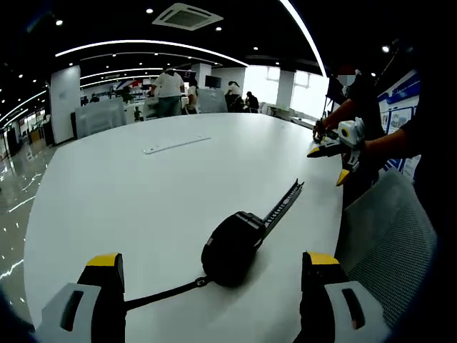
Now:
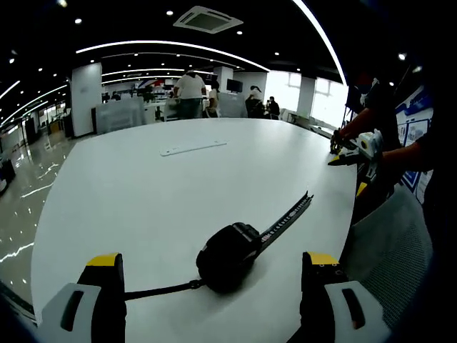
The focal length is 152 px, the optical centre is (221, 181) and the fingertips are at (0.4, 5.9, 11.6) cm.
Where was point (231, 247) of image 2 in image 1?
[237, 236]
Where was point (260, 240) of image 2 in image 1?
[263, 227]
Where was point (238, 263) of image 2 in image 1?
[246, 253]
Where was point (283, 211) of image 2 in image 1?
[276, 199]
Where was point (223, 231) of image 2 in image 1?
[228, 221]
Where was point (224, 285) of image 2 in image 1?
[231, 279]
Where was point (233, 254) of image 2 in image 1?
[240, 243]
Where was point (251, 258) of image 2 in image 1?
[257, 247]
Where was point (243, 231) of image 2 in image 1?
[247, 219]
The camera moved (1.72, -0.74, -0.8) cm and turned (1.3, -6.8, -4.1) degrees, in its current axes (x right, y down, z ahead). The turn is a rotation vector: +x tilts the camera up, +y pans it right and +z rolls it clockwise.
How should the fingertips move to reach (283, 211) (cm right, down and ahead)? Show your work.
In image 1: (276, 199)
Lens distortion: too large to triangulate
Estimated depth: about 32.1 cm
Right of the camera: about 14.2 cm
Down from the camera: about 6.7 cm
From the fingertips = (right, down, depth) - fingertips = (14.2, 6.7, 32.1) - (0.4, 5.9, 11.6) = (13.8, 0.8, 20.5) cm
Between the fingers? no
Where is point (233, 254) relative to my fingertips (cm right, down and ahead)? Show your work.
In image 1: (240, 243)
Lens distortion: small
Without the rotation = (240, 243) rotated by (-1.3, 6.8, 4.1) degrees = (254, 250)
Parallax in x = 254 - 233 = 21 px
Pixels from centre = 254 - 221 = 33 px
Depth = (focal length * move right - pixels from centre * move ahead) / parallax = (152 * 1.72 - 33 * (-0.8)) / 21 = (261.44 - (-26.4)) / 21 = 287.84 / 21 = 13.7 cm
Right of the camera: about 1.3 cm
Down from the camera: about 7.1 cm
From the fingertips = (right, down, depth) - fingertips = (1.3, 7.1, 13.7) - (0.4, 5.9, 11.6) = (0.9, 1.2, 2.1) cm
Between the fingers? no
